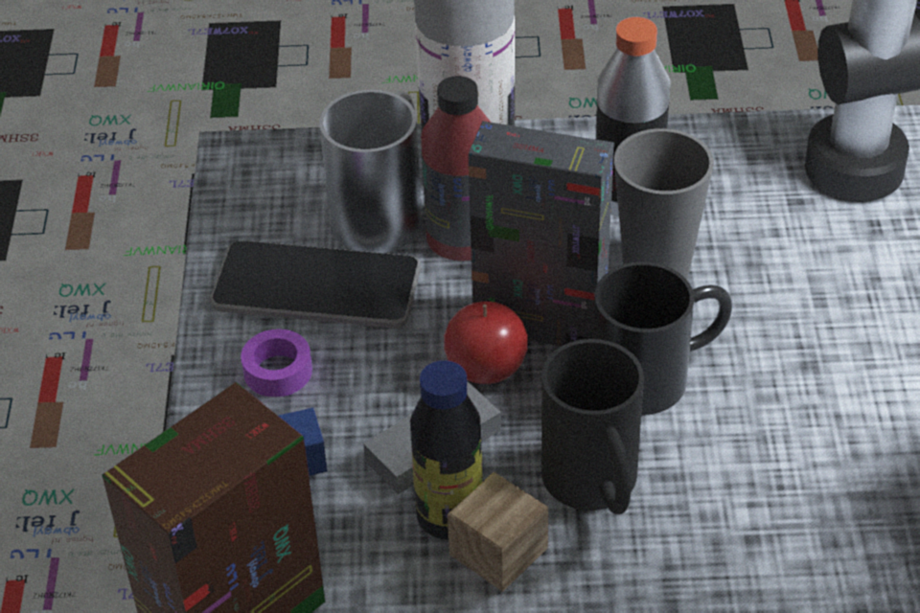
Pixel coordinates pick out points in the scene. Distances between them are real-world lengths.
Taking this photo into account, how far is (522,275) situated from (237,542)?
33.1 cm

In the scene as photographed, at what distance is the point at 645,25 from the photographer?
54.14 inches

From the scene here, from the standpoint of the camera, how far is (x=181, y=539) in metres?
1.06

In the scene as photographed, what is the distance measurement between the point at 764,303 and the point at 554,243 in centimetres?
19.6

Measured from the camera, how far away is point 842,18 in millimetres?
3160

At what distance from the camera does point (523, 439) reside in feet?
4.31

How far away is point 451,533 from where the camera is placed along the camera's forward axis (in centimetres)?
122.2

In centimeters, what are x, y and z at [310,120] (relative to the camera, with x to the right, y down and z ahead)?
(-24.4, -30.3, 300.8)

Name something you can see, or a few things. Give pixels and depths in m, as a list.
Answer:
- bottle [444,445]: 1.184 m
- box [218,513]: 1.076 m

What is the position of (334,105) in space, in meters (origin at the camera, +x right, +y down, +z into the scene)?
(-0.096, -0.154, 1.417)

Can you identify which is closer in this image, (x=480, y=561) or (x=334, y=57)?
(x=480, y=561)

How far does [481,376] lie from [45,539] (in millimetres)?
1259

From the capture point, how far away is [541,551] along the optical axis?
4.064ft

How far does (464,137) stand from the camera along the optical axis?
136.3cm

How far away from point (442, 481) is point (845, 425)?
0.31 meters

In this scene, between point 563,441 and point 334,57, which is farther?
point 334,57

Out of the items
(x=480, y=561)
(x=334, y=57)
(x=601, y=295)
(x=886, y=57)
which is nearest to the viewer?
(x=480, y=561)

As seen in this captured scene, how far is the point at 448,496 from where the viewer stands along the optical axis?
121.9 centimetres
